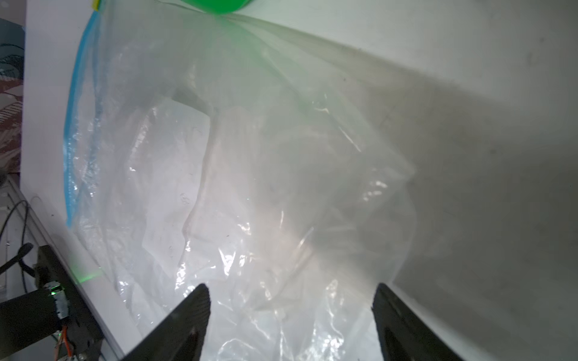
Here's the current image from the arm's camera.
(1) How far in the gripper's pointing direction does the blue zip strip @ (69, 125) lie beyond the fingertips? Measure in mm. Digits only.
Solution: 208
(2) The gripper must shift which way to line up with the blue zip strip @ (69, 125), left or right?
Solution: left
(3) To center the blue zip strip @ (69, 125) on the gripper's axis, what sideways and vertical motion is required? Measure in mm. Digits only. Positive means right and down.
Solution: [-299, -26]
